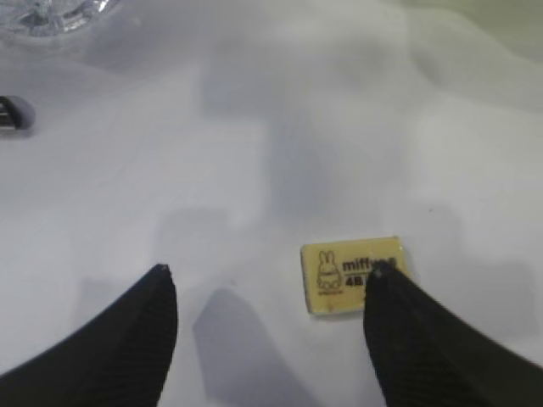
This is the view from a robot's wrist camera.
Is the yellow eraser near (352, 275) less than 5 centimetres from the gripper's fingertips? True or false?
true

